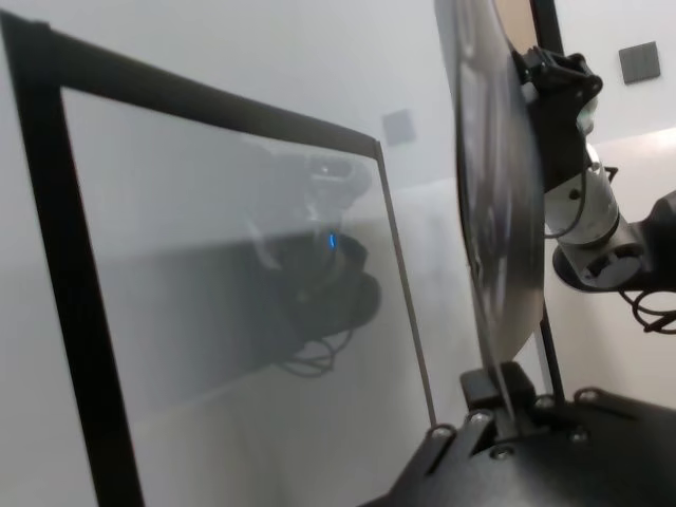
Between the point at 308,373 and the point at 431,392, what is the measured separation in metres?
0.203

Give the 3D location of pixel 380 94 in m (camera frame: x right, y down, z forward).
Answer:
(0.026, -0.129, 0.480)

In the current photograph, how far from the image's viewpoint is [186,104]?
0.758ft

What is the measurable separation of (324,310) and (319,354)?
0.081ft

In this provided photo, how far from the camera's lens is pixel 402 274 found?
454mm

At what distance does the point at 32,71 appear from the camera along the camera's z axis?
166 mm

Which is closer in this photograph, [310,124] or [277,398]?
[277,398]

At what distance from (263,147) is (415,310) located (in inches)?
8.76

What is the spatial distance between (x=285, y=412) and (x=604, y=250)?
456 mm

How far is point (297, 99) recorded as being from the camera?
32.8cm

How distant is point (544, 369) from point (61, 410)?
51.83 inches

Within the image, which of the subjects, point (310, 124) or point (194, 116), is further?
point (310, 124)

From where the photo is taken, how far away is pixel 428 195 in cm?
56.7

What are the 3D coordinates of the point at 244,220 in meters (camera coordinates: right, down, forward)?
(-0.041, -0.018, 0.256)

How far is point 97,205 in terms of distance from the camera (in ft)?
0.591

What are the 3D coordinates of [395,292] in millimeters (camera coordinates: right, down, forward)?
(34, 18, 430)

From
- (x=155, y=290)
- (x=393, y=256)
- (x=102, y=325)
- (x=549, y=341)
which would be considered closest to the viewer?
(x=102, y=325)

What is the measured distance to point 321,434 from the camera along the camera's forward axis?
289 mm

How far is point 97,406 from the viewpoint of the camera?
0.167 m

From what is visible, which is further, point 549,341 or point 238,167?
point 549,341

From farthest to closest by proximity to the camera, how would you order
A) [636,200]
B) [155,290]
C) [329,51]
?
[636,200]
[329,51]
[155,290]

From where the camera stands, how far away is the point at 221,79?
0.258m

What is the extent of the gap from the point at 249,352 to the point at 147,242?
0.215ft
